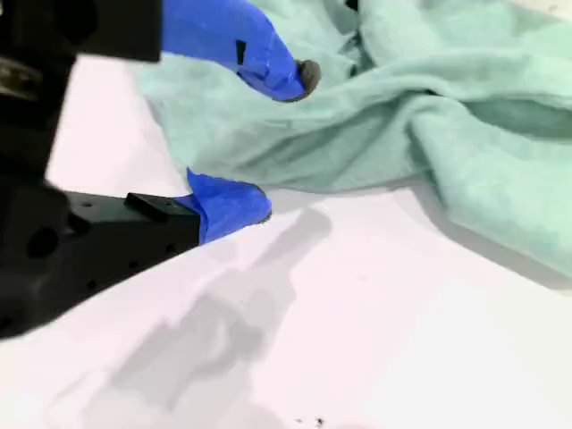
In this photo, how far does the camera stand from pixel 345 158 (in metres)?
0.19

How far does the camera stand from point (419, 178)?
0.634 feet

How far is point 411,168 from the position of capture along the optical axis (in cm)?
18.5

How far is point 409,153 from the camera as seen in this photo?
0.18m

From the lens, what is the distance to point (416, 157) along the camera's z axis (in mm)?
183

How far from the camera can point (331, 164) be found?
190mm
